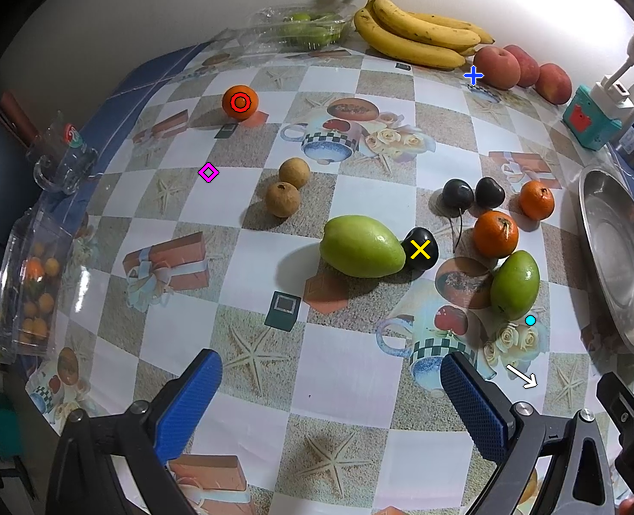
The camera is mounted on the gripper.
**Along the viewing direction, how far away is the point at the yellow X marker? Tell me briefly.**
Roughly 16.1 cm from the viewpoint.

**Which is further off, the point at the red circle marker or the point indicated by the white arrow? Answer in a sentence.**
The point at the red circle marker is more distant.

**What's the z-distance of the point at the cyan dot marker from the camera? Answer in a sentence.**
That's 15.3 cm.

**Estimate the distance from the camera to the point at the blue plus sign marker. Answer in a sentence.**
I'd say 27.4 cm.

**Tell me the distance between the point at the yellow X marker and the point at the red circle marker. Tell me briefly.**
Best guess: 22.1 cm.

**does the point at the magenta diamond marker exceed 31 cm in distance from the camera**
no

